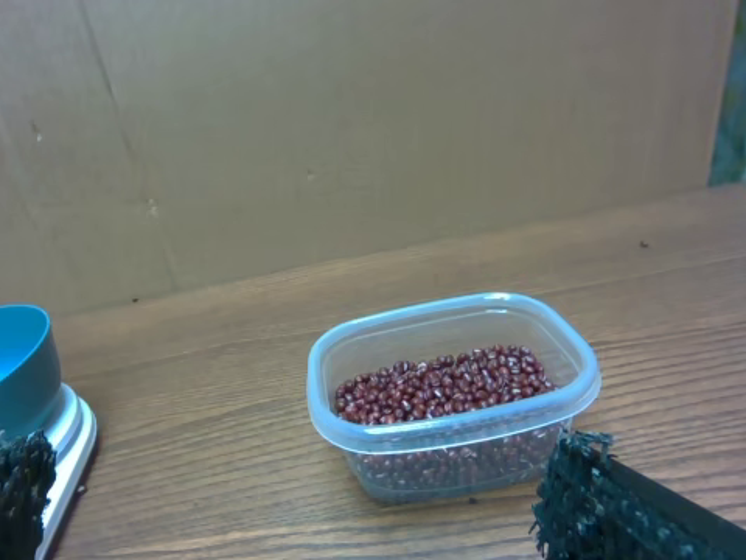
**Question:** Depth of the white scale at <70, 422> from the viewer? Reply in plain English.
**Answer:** Close to 14.8in.

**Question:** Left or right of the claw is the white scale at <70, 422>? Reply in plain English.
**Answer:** I'm going with left.

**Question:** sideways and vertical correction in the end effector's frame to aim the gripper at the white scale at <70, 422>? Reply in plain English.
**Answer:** Move 6.9in to the left and 7.2in down.

